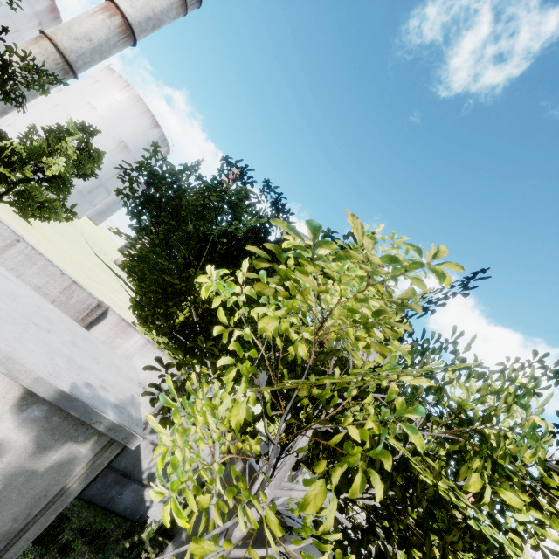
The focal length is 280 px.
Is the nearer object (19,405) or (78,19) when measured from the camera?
(19,405)

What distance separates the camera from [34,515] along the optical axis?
316 centimetres

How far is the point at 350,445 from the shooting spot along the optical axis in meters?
2.10

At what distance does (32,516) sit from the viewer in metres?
3.15

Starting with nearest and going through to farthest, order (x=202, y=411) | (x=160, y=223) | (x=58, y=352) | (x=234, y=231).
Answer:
1. (x=202, y=411)
2. (x=58, y=352)
3. (x=234, y=231)
4. (x=160, y=223)

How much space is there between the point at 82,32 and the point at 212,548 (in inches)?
2322

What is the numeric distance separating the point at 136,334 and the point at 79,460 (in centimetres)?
386

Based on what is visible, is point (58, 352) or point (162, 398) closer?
point (162, 398)

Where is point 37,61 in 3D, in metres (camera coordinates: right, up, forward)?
(-32.57, 29.29, 37.56)

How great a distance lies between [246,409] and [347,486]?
1505 millimetres

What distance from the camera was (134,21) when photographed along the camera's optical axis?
42.4m

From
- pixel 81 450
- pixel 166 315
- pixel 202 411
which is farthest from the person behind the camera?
pixel 166 315

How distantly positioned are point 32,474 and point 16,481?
142 mm

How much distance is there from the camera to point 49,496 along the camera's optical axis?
10.5 ft

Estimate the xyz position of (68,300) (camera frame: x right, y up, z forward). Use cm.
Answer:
(-454, -46, 602)

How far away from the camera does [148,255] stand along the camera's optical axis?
165 inches

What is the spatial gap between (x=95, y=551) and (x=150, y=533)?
175cm

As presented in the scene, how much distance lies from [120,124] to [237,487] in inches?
3601

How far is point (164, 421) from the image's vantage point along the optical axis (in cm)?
438

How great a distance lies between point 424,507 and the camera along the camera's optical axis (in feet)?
9.43

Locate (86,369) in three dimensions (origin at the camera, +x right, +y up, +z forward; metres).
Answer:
(-2.64, -1.22, 3.82)

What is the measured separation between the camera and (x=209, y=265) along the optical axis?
2.21 m

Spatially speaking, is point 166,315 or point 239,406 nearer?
point 239,406
